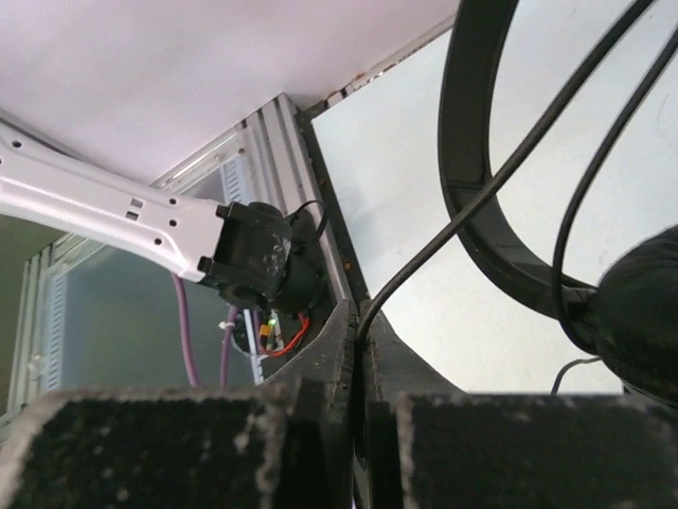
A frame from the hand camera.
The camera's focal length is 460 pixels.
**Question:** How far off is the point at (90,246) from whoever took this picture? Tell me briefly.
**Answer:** It's roughly 30.1 inches from the lens.

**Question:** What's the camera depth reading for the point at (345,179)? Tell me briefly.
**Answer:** About 21.3 inches from the camera.

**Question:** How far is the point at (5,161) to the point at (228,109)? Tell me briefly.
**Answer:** Approximately 14.6 inches.

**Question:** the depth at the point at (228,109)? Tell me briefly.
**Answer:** I'd estimate 26.1 inches.

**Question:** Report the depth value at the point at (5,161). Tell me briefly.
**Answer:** Somewhere near 12.9 inches.

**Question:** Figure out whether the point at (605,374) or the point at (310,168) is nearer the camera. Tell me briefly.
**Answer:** The point at (605,374) is closer to the camera.

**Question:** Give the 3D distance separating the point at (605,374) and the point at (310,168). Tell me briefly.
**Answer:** roughly 16.1 inches

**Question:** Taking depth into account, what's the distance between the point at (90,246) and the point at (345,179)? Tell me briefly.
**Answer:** The distance is about 18.8 inches.

